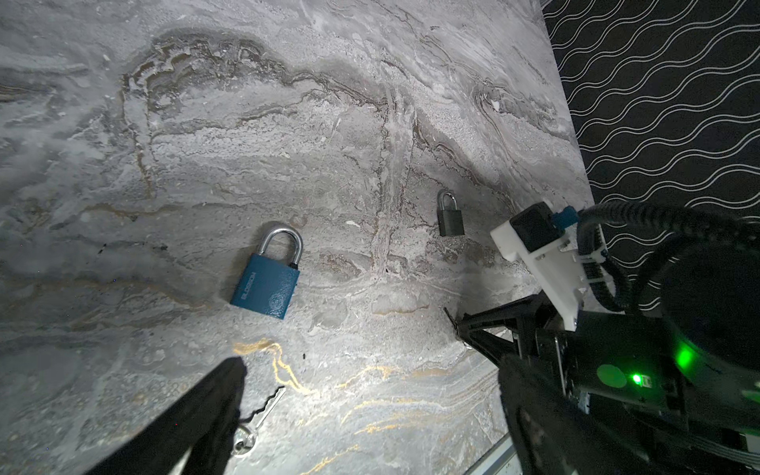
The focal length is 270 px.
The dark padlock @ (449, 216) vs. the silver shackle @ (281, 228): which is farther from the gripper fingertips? the dark padlock
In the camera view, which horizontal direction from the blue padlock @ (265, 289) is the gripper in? right
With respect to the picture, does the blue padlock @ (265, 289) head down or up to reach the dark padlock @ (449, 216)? up
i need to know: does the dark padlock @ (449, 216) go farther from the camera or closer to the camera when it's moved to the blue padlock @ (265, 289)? closer
